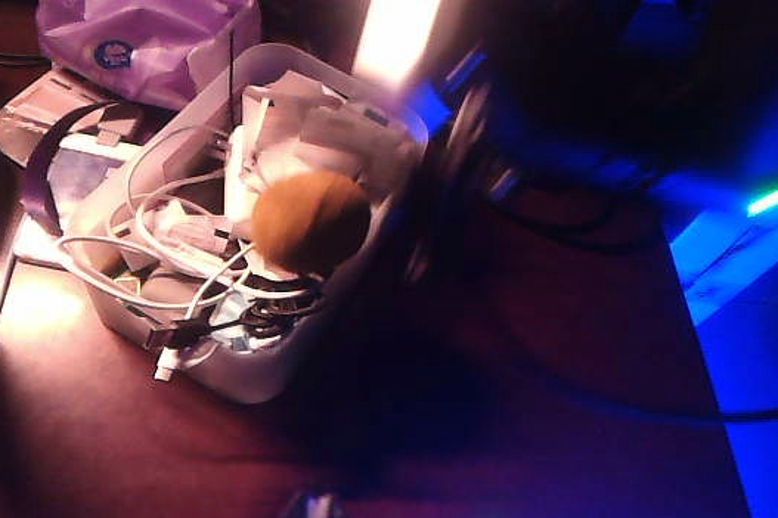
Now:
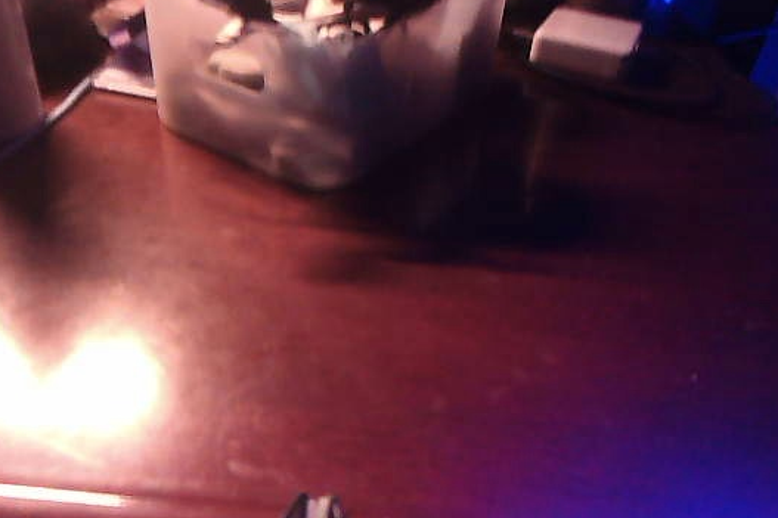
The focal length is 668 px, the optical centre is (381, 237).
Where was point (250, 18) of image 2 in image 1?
[186, 345]
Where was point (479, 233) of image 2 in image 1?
[387, 451]
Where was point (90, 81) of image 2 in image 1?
[12, 252]
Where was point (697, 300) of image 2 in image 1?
[546, 516]
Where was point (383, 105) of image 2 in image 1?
[307, 341]
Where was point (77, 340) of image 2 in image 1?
out of view
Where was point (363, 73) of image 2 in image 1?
[290, 348]
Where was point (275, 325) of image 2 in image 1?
out of view
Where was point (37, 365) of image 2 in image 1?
out of view
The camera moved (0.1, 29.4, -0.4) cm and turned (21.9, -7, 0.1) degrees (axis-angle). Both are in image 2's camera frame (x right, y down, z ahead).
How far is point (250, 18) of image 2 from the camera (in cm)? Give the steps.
In image 1: (186, 345)
Lens distortion: small
Without the rotation = (186, 345) rotated by (-21.9, 7, -0.1) degrees = (251, 632)
Shift in y = 632 - 18 = 614 px
Pixels from centre = 632 - 237 = 395 px
Depth = (focal length * move down - pixels from centre * move ahead) / shift = (668 * 29.4 - 395 * (-0.4)) / 614 = (19639.2 - (-158)) / 614 = 19797.2 / 614 = 32.2 cm
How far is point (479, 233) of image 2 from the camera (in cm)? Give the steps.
In image 1: (387, 451)
Lens distortion: small
Without the rotation = (387, 451) rotated by (-21.9, 7, -0.1) degrees = (482, 795)
Shift in y = 795 - 233 = 562 px
Pixels from centre = 795 - 237 = 558 px
Depth = (focal length * move down - pixels from centre * move ahead) / shift = (668 * 29.4 - 558 * (-0.4)) / 562 = (19639.2 - (-223.2)) / 562 = 19862.4 / 562 = 35.3 cm
